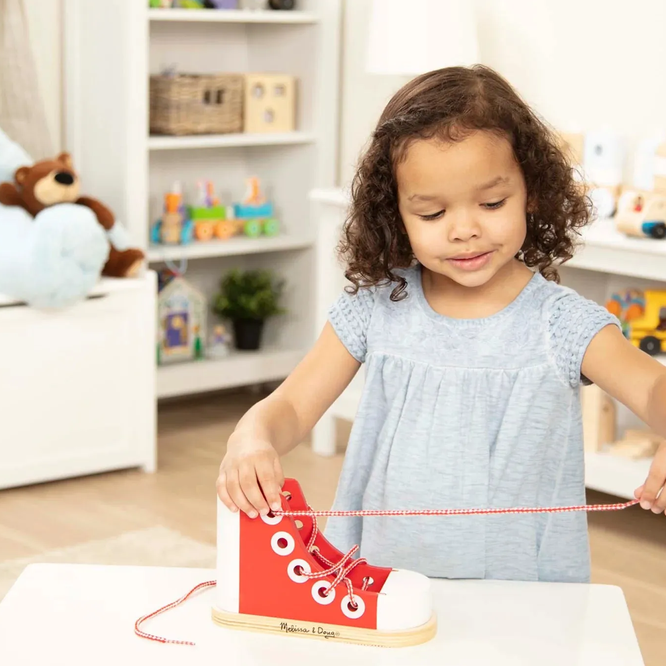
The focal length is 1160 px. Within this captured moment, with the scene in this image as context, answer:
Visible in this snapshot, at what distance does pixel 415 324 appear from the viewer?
4.26 ft

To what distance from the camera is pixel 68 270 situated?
8.91ft

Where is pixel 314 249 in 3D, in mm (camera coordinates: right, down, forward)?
(-58, -265, 3681)

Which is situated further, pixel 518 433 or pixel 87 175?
pixel 87 175

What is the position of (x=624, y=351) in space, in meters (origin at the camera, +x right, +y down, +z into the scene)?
(0.30, 0.02, 1.19)

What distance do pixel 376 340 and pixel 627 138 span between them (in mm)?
1778

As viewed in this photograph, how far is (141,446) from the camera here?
3.02 meters

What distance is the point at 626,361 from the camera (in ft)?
3.85

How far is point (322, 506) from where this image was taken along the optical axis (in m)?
2.79

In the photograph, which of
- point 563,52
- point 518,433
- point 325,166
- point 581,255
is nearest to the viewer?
point 518,433

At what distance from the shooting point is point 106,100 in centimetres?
314

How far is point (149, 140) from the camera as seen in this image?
10.4ft

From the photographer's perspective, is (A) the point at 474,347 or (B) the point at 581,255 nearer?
(A) the point at 474,347

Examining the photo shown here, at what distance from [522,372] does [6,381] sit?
181 cm

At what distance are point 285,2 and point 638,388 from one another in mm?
2569

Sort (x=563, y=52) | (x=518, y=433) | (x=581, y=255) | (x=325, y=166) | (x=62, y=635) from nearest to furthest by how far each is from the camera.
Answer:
(x=62, y=635)
(x=518, y=433)
(x=581, y=255)
(x=563, y=52)
(x=325, y=166)

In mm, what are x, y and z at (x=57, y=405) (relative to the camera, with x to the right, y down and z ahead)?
(-680, 178, 2861)

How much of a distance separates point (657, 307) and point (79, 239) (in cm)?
134

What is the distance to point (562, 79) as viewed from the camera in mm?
2997

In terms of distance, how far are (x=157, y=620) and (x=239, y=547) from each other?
0.10m

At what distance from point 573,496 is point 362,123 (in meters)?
2.38

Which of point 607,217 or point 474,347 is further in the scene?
point 607,217

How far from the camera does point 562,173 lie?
4.21 ft
